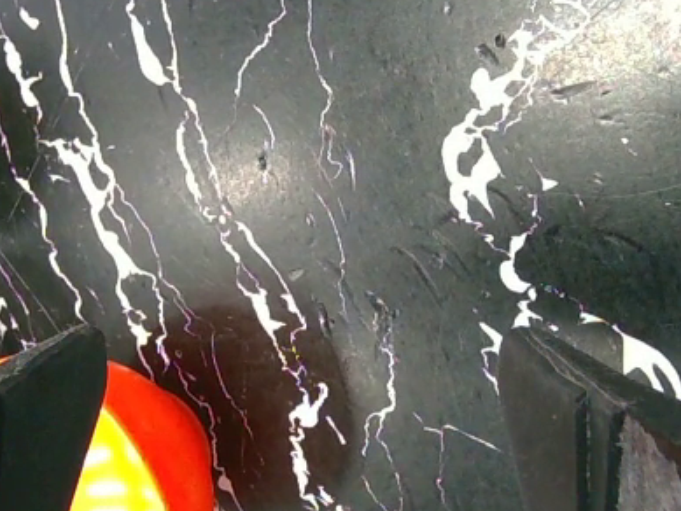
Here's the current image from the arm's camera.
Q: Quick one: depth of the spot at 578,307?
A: Approximately 0.188 m.
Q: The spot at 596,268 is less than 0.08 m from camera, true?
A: nope
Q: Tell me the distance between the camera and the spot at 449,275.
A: I'd say 0.205 m.
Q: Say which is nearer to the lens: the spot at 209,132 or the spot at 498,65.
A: The nearer one is the spot at 498,65.
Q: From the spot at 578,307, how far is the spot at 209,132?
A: About 0.134 m, straight-line.
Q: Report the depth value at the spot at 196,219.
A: It's about 0.250 m away.
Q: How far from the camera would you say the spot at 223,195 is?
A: Roughly 0.241 m from the viewpoint.
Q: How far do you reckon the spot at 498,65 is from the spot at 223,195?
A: Somewhere around 0.105 m.
